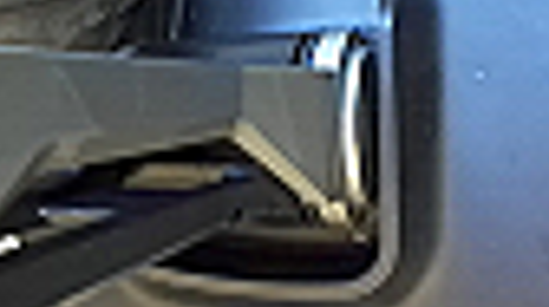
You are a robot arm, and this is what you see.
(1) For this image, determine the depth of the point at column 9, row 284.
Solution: 17.2 centimeters
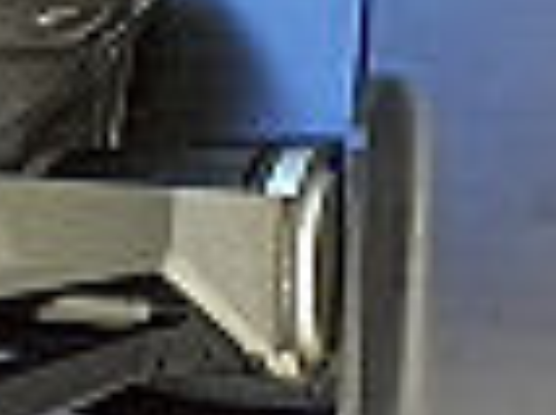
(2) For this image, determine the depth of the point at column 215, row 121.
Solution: 47.2 centimeters
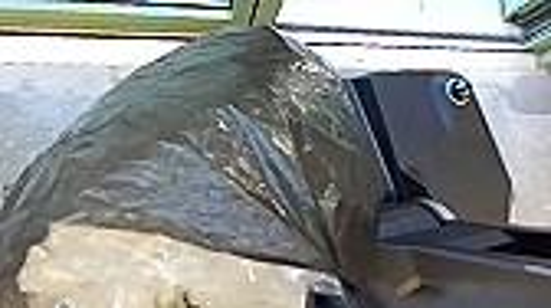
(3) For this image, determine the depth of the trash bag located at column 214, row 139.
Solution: 14.8 centimeters
